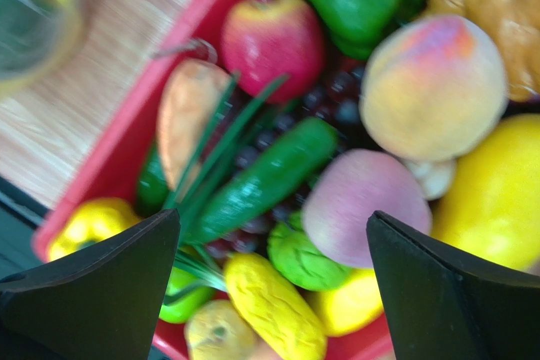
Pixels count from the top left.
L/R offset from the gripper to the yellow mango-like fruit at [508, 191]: Right 14 cm
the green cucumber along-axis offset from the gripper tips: 5 cm
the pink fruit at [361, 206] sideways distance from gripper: Right 5 cm
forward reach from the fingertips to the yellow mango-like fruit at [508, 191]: 4 cm
